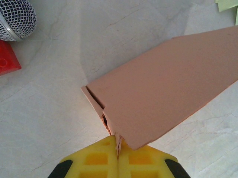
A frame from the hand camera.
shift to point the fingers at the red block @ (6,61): 4.7 inches to the left and 1.2 inches up
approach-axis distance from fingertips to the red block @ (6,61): 3.4 inches
